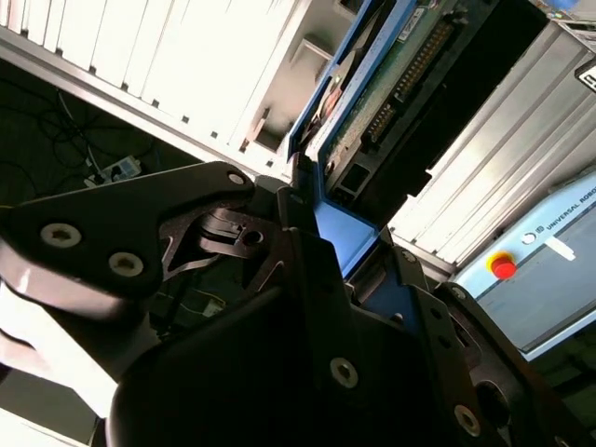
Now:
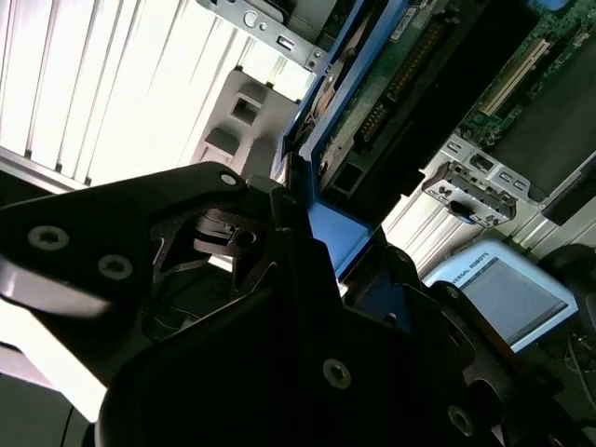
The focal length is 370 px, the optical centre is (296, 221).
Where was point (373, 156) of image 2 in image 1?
moved
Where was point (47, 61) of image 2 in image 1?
out of view
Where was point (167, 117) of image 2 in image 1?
[254, 20]
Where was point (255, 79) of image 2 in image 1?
out of view
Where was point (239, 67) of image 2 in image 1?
out of view
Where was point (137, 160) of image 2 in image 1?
[214, 75]
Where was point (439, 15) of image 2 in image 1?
moved
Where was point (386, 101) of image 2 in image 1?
moved
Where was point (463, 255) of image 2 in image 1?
[573, 186]
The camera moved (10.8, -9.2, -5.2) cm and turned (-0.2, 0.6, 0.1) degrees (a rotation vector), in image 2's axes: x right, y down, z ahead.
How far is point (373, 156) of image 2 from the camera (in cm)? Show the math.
In image 1: it moved, so can't triangulate
Depth ≈ 12.7 cm
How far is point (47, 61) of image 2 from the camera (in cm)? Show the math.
In image 1: out of view, so can't triangulate
Depth ≈ 41.6 cm
